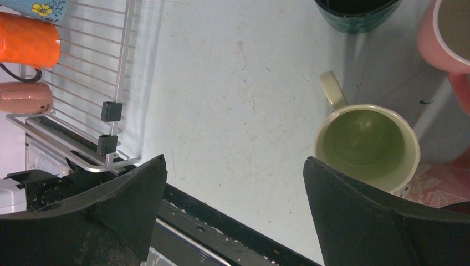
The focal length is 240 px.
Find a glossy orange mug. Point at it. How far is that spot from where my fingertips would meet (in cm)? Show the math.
Where the fingertips would meet: at (234, 160), depth ≈ 14.9 cm
Glossy orange mug: at (30, 39), depth ≈ 41.7 cm
Forward = object depth - fingertip depth = 41.7 - 14.9 = 26.8 cm
Right of the fingertips ≈ -36.3 cm
Down from the fingertips ≈ -18.3 cm
Total distance = √(forward² + right² + down²) = √(26.8² + (-36.3)² + (-18.3)²) = 48.7 cm
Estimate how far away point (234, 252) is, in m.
0.401
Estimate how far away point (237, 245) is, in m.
0.398
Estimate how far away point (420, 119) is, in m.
0.265
